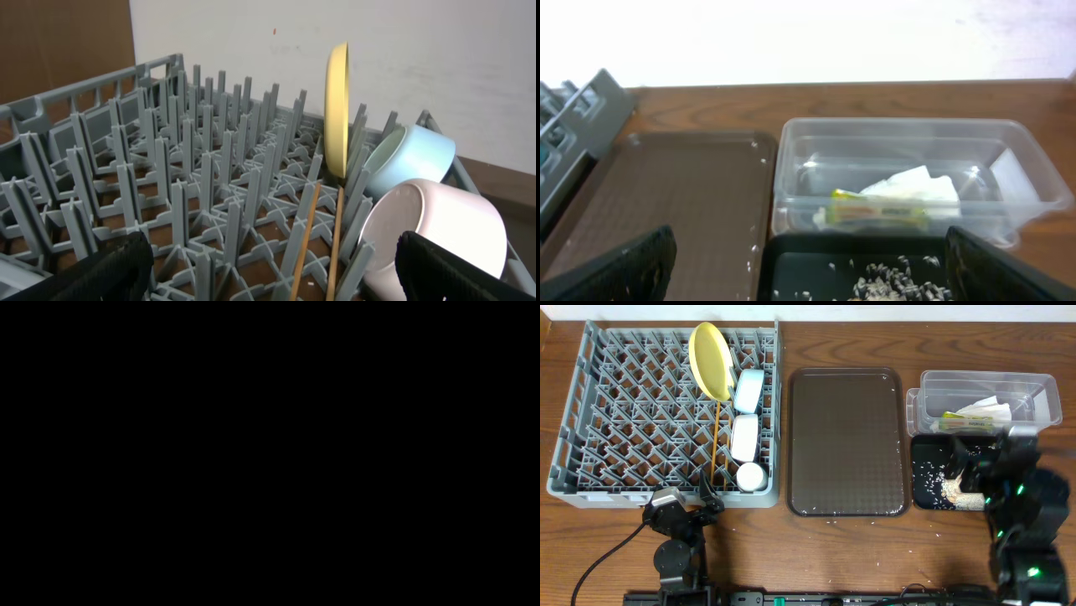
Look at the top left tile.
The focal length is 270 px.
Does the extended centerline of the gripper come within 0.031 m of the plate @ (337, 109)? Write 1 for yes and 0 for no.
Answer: 0
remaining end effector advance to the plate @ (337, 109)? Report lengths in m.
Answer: 0.215 m
